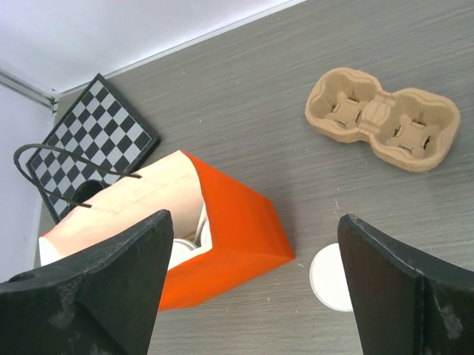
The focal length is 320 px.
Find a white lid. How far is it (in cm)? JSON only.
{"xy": [327, 278], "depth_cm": 45.5}
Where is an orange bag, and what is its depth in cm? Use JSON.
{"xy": [250, 249], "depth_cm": 36.3}
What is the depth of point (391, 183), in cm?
49.8
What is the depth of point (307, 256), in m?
0.517
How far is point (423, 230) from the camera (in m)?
0.463
